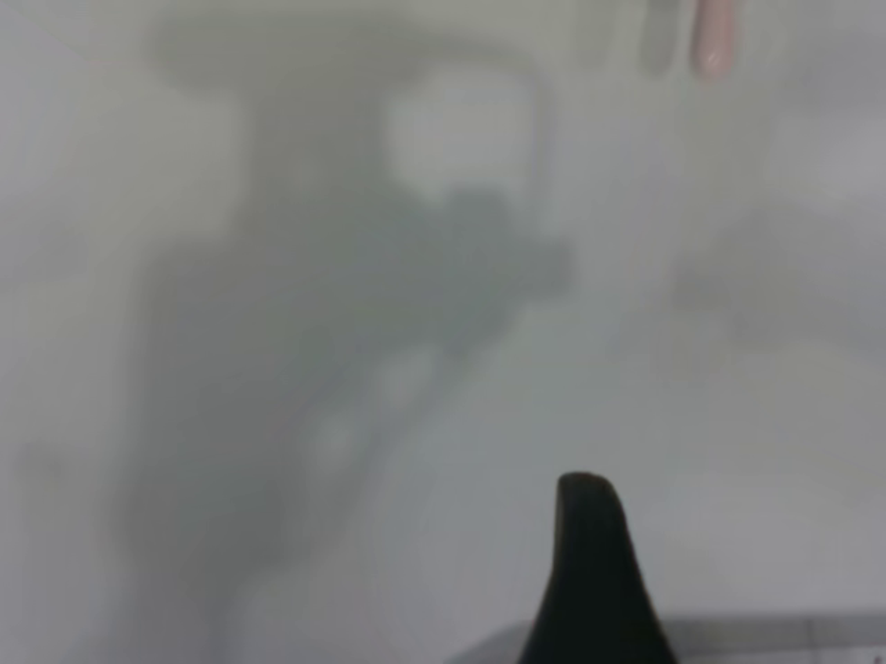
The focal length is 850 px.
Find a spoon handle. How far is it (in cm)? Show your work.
Pixel: (713, 35)
Edges: (692, 40), (735, 40)
Size in pixels = 735 − 692 = 43 px
Real size ≈ 1.7 cm
Depth = focal length × real size / size in pixels = 850 × 1.7 / 43 = 33.6 cm
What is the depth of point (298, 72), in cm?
31.8
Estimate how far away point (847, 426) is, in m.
0.382
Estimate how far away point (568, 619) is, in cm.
8.7
